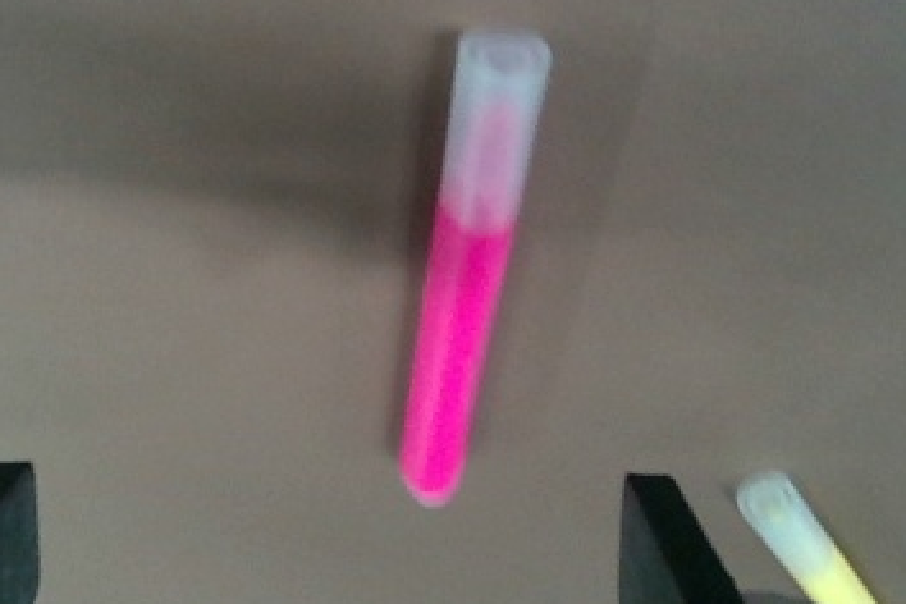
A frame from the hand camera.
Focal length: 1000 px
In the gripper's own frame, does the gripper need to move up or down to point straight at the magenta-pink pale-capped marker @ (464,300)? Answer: up
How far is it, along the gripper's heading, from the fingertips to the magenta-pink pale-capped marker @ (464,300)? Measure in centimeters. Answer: 4.0
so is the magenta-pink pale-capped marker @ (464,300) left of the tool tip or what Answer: No.
